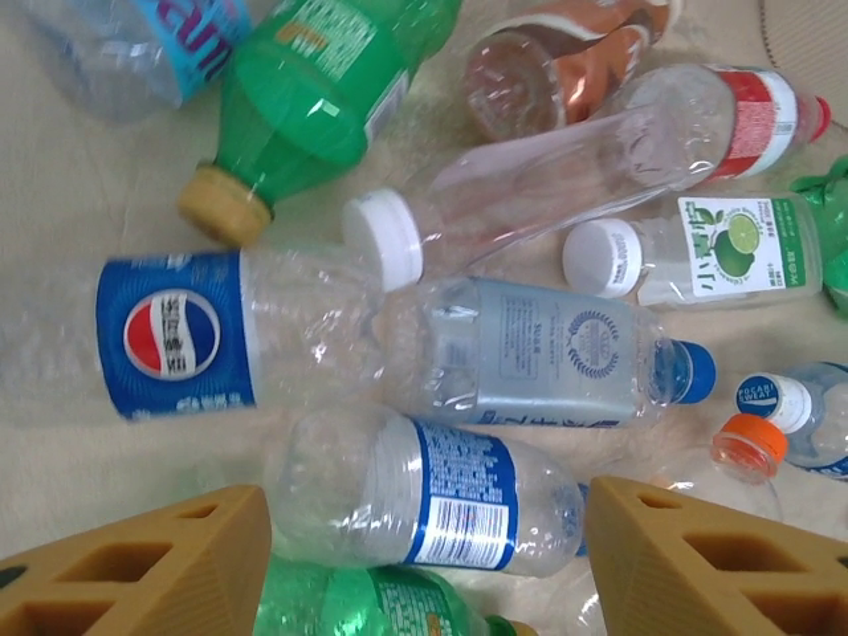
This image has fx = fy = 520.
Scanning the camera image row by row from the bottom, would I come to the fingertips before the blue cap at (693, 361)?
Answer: Yep
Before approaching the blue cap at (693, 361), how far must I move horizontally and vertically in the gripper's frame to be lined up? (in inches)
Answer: 5.3 inches to the right, then 2.4 inches down
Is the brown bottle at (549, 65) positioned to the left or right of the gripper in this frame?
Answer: Right
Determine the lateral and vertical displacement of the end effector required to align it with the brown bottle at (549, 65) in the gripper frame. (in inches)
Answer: 2.1 inches to the right, then 2.8 inches up
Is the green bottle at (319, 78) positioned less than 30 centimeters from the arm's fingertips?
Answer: Yep
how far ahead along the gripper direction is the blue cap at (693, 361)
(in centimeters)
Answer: 14.9 centimeters
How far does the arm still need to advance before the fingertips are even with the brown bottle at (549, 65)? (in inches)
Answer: 6.7 inches
